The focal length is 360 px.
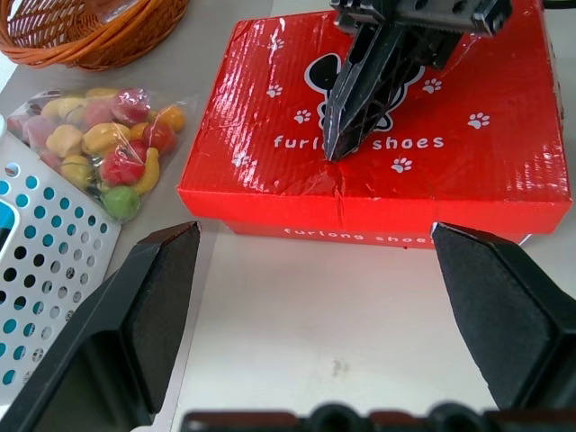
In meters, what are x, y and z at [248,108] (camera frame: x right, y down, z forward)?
(-0.026, -0.071, 0.231)

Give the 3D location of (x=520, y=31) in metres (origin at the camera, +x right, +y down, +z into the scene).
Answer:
(0.132, -0.106, 0.199)

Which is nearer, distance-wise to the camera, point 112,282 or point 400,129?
point 112,282

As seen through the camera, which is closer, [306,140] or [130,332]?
[130,332]

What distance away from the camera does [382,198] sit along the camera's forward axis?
178 mm

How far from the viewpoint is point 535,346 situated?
0.201 feet

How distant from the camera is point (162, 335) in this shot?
0.234 ft

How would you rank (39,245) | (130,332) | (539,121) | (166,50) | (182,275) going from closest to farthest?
(130,332) < (182,275) < (539,121) < (39,245) < (166,50)

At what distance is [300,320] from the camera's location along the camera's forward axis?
21.9 centimetres

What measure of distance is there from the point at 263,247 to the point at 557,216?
0.549 feet

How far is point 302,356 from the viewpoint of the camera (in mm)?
210

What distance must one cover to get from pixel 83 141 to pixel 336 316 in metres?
0.245

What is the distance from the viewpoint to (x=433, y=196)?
0.562 ft

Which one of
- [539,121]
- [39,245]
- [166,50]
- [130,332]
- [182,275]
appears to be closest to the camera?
[130,332]

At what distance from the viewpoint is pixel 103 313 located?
0.062 metres

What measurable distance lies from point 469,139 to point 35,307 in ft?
0.899

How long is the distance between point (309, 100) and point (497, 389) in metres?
0.186

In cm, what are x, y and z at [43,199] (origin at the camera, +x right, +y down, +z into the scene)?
(-15.4, -1.1, 22.1)

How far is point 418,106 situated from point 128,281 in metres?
0.181

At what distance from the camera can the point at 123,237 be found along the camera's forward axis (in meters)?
0.295

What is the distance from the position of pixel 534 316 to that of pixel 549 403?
15 mm

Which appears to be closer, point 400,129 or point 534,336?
point 534,336

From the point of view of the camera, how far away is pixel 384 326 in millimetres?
204
